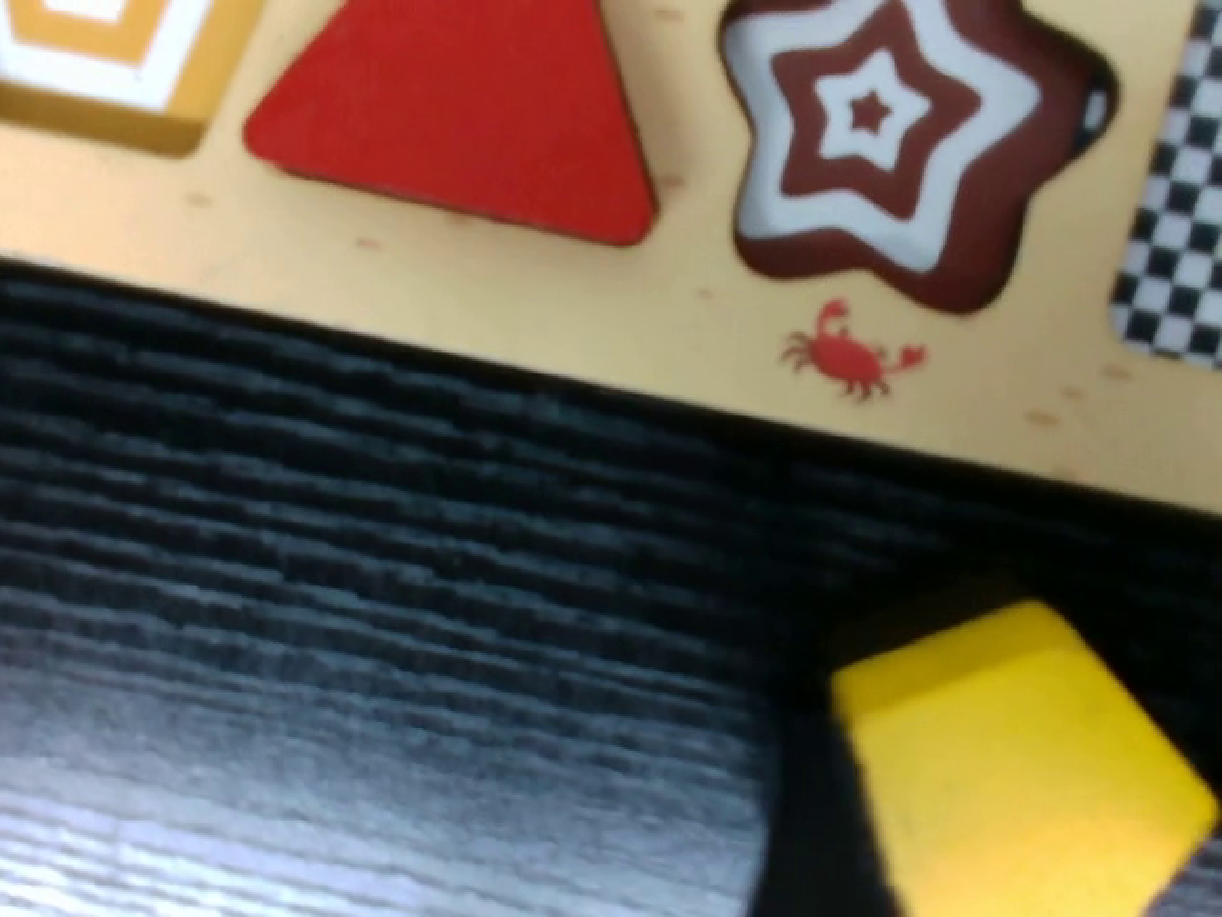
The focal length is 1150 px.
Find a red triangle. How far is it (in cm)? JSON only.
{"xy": [447, 115], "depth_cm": 9.9}
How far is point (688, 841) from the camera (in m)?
0.124
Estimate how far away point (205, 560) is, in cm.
12.0
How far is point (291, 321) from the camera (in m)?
0.113
